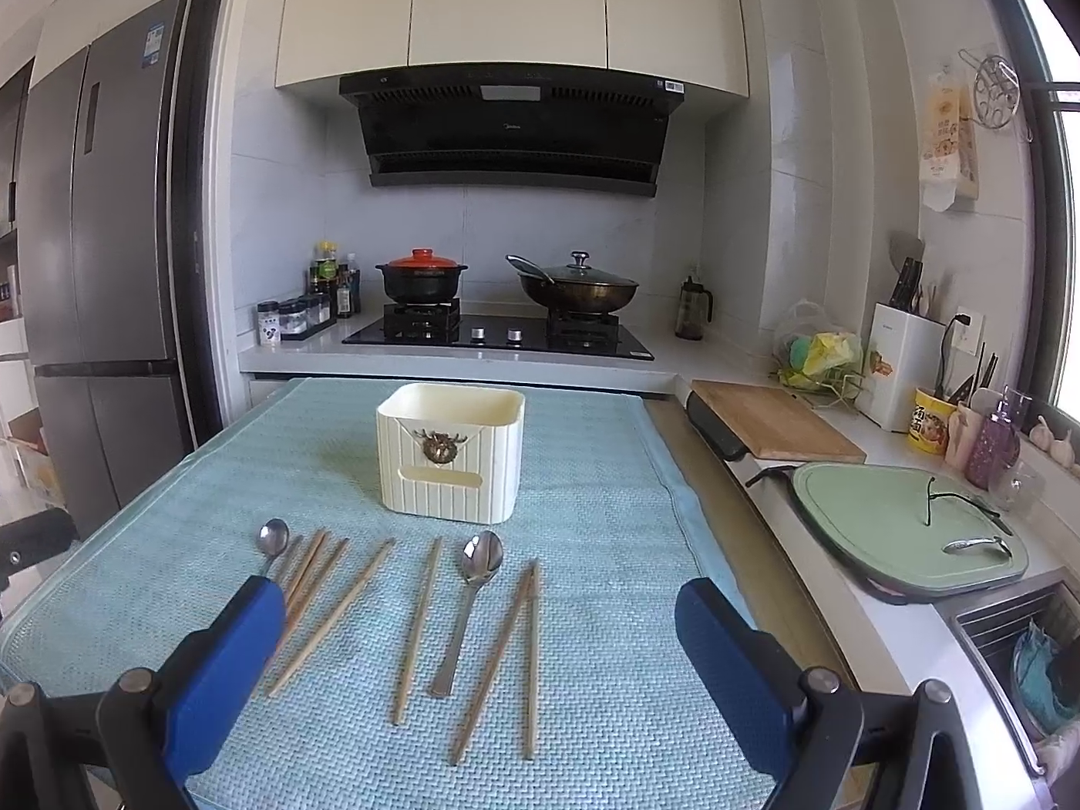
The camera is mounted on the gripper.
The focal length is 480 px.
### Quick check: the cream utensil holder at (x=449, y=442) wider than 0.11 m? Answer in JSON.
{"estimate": true}

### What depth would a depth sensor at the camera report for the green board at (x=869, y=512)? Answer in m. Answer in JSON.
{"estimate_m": 0.411}

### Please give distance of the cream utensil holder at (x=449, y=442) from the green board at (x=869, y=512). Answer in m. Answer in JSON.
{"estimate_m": 0.507}

